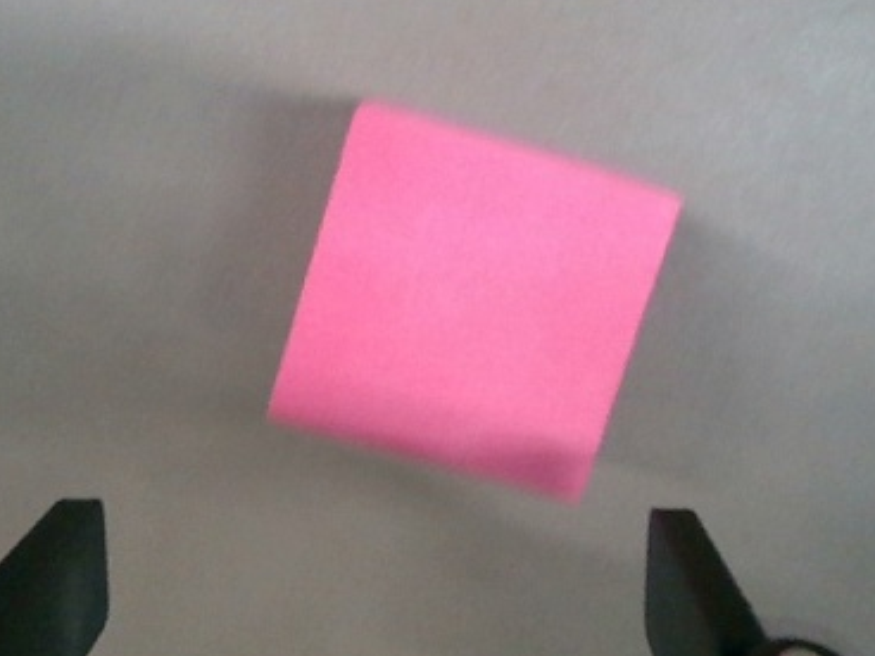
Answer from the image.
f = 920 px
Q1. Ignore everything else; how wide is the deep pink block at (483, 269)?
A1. approx. 2 inches

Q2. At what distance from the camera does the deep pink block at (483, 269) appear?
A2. approx. 6 inches

